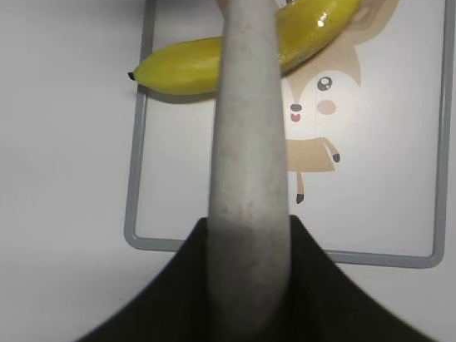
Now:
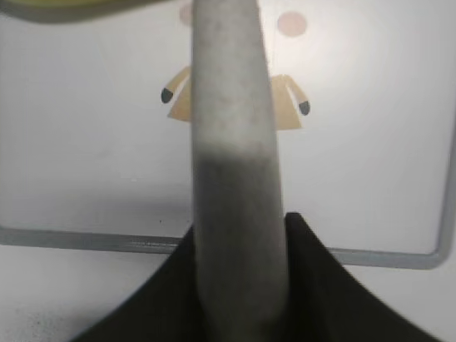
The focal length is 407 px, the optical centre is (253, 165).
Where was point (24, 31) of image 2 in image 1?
[163, 112]
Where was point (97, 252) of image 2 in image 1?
hidden
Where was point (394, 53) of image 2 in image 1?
[392, 123]
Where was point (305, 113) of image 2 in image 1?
[337, 161]
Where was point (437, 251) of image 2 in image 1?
[433, 255]
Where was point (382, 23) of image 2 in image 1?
[383, 105]
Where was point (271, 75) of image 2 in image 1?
[314, 137]
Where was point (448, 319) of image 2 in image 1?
[443, 307]
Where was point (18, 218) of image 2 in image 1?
[150, 230]
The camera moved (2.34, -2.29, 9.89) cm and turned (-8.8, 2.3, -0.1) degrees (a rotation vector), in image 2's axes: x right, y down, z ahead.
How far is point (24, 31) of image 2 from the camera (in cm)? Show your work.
Match in image 1: (163, 112)
Lens distortion: small
Without the rotation = (163, 112) rotated by (8.8, -2.3, 0.1) degrees = (143, 46)
Disparity in x = 143 - 24 = 119 px
Pixels from centre = 143 - 253 = -110 px
Depth = (focal length * move right - pixels from centre * move ahead) / disparity = (407 * 2.34 - (-110) * 9.89) / 119 = (952.38 - (-1087.9)) / 119 = 2040.28 / 119 = 17.1 cm
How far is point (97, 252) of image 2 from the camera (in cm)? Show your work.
Match in image 1: hidden, so can't triangulate
Estimated depth: about 19.8 cm
